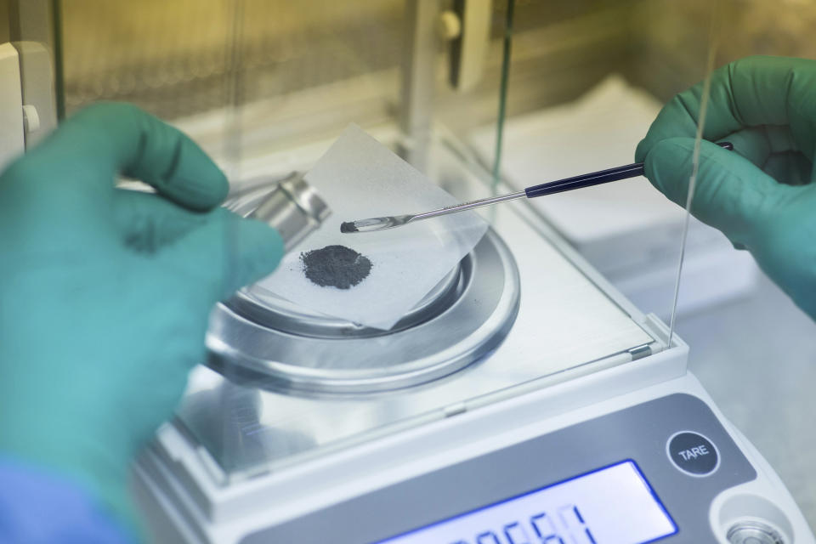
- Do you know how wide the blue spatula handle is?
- 5 mm.
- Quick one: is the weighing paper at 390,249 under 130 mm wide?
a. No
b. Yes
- b.
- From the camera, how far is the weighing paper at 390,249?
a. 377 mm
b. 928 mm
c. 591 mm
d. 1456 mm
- c.
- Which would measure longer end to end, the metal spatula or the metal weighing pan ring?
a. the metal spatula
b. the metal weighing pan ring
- a.
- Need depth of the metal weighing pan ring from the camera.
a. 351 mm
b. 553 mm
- b.
